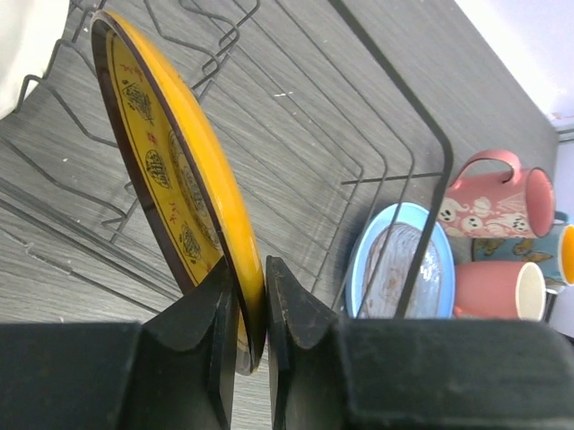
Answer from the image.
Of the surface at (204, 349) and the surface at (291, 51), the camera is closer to the surface at (204, 349).
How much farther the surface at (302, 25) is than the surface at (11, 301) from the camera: 17.6 cm.
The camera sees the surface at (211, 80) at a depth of 34.0 cm.
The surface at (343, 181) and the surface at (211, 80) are 18.8 cm apart.
